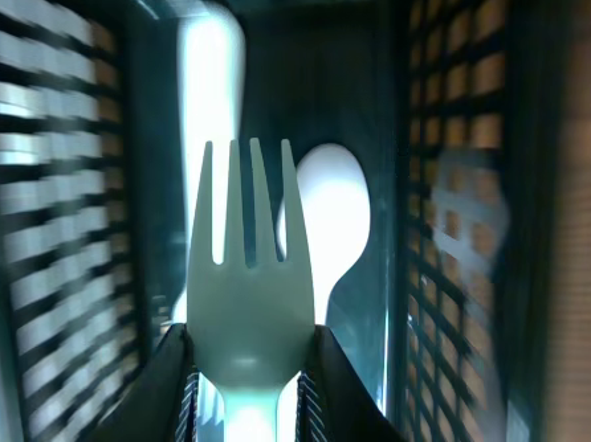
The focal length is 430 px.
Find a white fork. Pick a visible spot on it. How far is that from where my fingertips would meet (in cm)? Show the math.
Where the fingertips would meet: pixel (245, 359), depth ≈ 9.5 cm
White fork: pixel (252, 314), depth ≈ 8.7 cm
Ahead = object depth - fingertip depth = 8.7 - 9.5 = -0.8 cm
Right of the fingertips ≈ 0.1 cm
Down from the fingertips ≈ -1.2 cm
Straight-line distance = sqrt(ahead^2 + right^2 + down^2) = sqrt((-0.8)^2 + 0.1^2 + (-1.2)^2) = 1.4 cm
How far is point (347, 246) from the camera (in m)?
0.161
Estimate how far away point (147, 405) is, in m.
0.065
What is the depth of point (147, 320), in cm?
18.3
